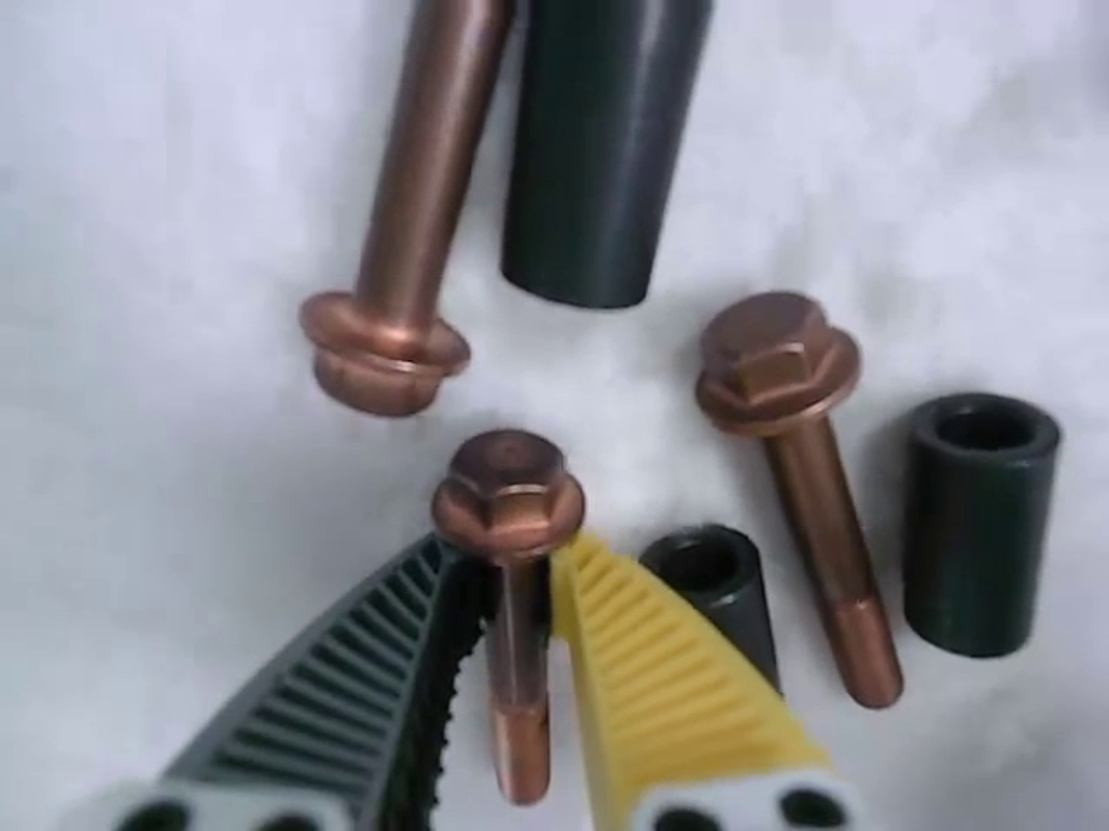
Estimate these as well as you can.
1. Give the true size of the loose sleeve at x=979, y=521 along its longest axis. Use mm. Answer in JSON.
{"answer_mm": 39}
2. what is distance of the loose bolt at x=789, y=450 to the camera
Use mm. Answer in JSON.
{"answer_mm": 107}
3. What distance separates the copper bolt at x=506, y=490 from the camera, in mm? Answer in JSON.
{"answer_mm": 102}
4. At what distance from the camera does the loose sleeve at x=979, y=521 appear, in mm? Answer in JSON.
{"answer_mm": 106}
